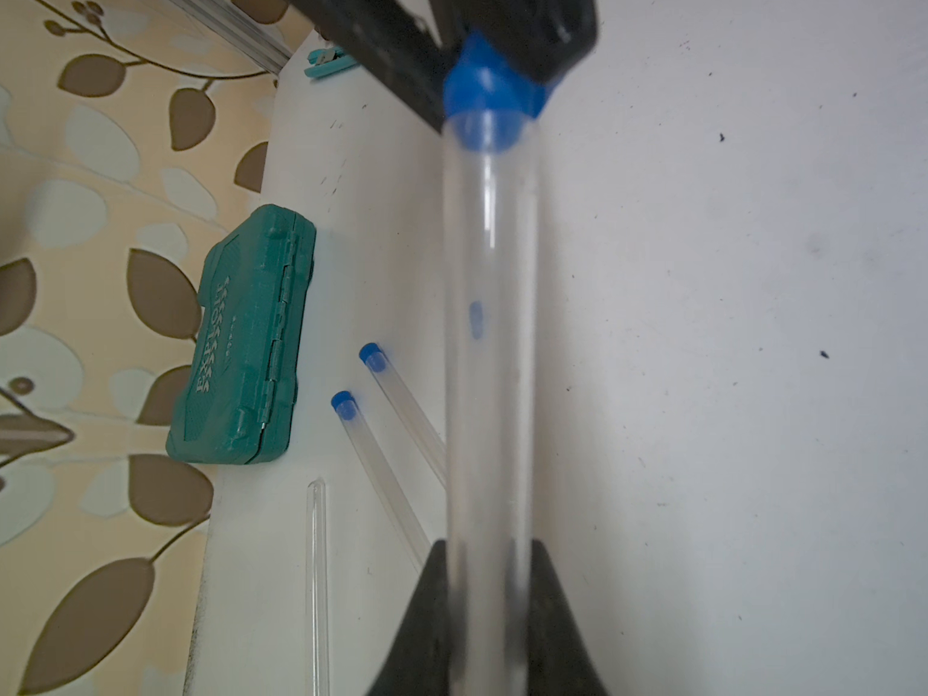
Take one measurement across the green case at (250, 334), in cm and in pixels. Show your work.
Actual size ≈ 23.5 cm
Edge pixels: (223, 463), (277, 206)
Apparent size = √((277 − 223)² + (463 − 206)²) = 263 px
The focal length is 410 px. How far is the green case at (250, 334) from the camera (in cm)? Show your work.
Distance from the camera = focal length × actual size ÷ apparent size = 410 × 23.5 ÷ 263 = 36.6 cm
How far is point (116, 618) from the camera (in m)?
0.419
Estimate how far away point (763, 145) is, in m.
0.178
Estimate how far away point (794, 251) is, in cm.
16.2
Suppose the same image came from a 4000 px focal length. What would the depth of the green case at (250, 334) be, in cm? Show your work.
Distance from the camera = focal length × actual size ÷ apparent size = 4000 × 23.5 ÷ 263 = 357.4 cm
